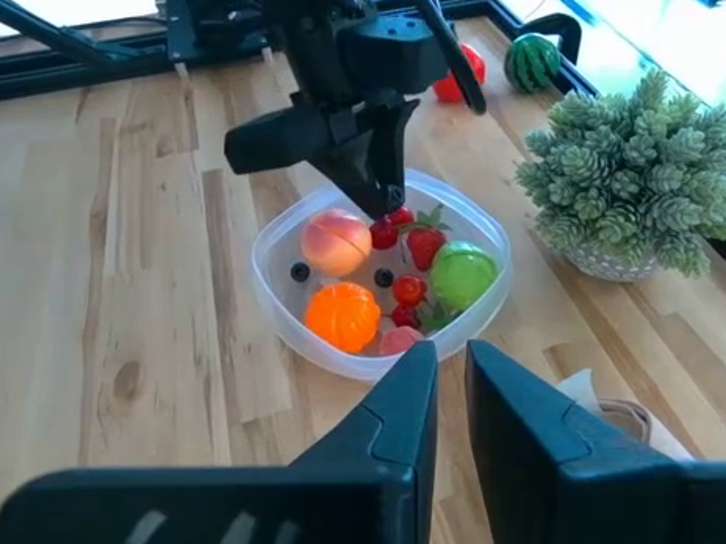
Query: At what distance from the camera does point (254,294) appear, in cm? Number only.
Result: 43.5
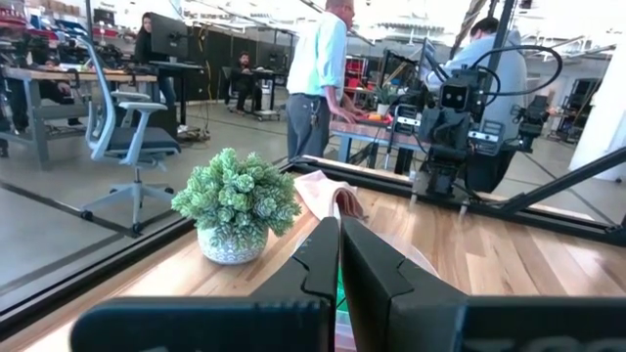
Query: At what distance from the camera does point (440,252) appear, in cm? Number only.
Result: 51.1
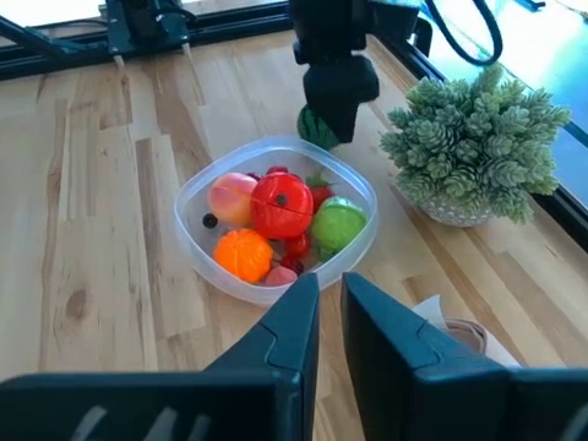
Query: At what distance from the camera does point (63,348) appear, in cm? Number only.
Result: 34.4
